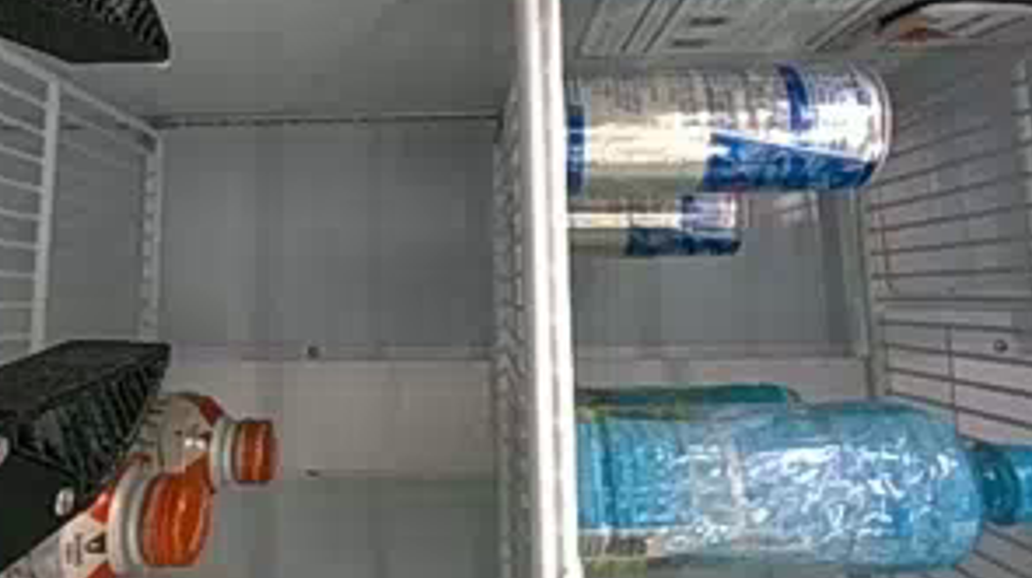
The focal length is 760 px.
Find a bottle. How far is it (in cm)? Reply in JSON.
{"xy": [848, 485], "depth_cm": 29.8}
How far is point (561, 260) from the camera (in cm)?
25.4
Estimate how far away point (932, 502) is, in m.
0.293
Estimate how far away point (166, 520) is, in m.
0.324
